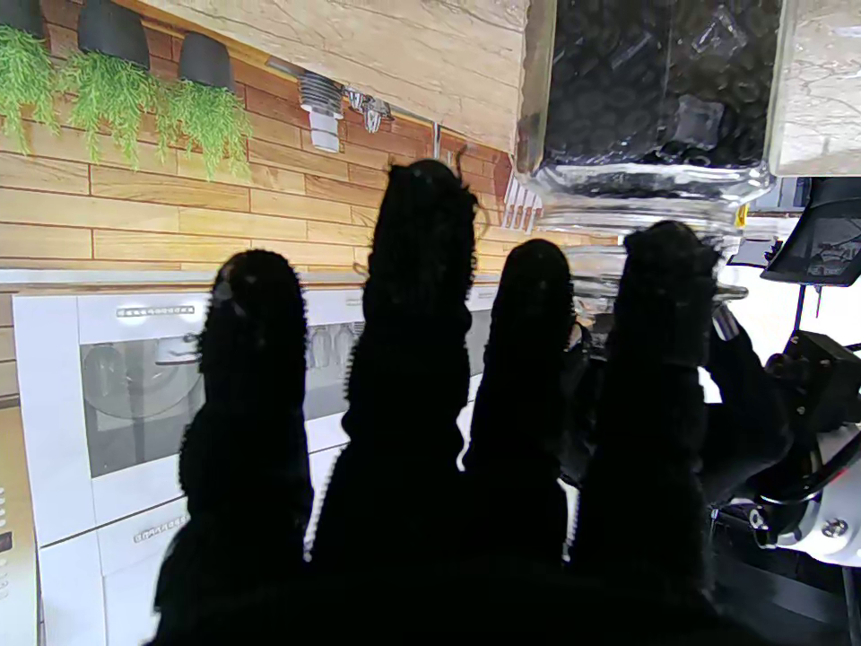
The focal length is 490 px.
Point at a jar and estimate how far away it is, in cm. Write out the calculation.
Position in the image: (649, 70)
Endpoints: (520, 119), (768, 130)
Span in the image = sqrt((768 - 520)^2 + (130 - 119)^2) = 248 px
Actual span ≈ 10.0 cm
Distance = focal length * actual span / span in the image = 490 * 10.0 / 248 = 19.8 cm
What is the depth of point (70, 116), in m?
0.419
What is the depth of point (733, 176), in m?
0.190
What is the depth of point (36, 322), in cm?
40.9
